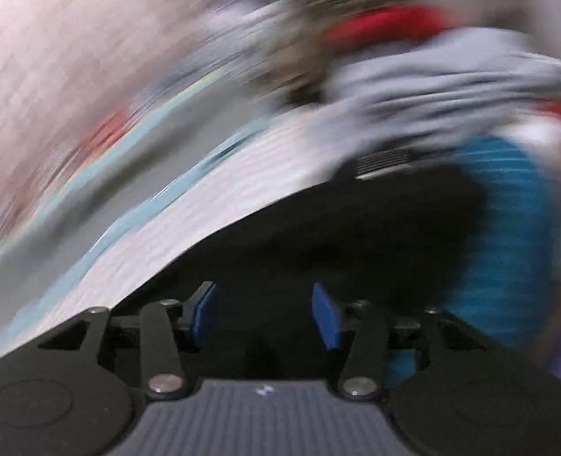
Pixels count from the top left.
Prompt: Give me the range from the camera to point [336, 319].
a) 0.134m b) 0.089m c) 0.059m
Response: b

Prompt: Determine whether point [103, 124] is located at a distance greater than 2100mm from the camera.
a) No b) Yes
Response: a

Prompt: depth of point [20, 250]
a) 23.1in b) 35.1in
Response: a

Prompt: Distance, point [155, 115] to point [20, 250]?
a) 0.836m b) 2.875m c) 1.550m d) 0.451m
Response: d

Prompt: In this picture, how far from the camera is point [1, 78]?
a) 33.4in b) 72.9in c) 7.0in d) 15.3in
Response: a

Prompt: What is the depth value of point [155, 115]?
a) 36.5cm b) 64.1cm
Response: b

